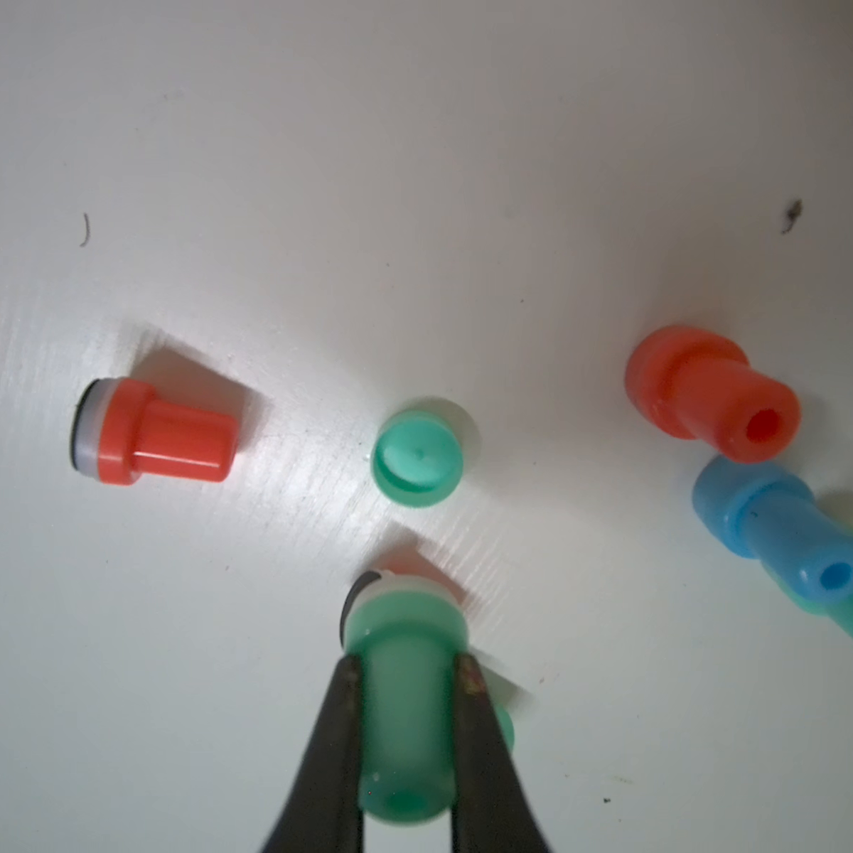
Question: Would you say the green cap is wider than 0.5 inches? Return JSON.
Answer: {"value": true}

Question: Can you see whether the green cap or the green stamp is farther from the camera? Return JSON.
Answer: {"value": "green cap"}

